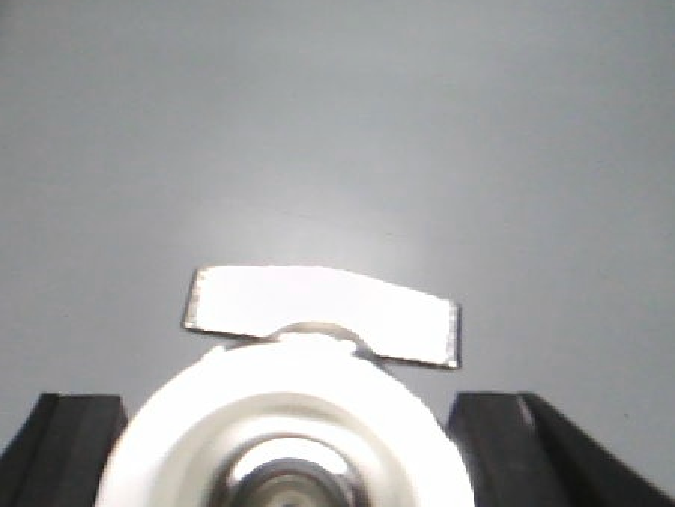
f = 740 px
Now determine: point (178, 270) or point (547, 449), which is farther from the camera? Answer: point (178, 270)
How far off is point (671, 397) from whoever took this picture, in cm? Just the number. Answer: 130
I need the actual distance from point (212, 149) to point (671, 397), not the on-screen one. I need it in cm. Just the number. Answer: 95
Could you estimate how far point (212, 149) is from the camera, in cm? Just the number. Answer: 150
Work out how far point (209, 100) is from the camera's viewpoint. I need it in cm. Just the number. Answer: 157
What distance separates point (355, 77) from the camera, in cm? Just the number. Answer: 164
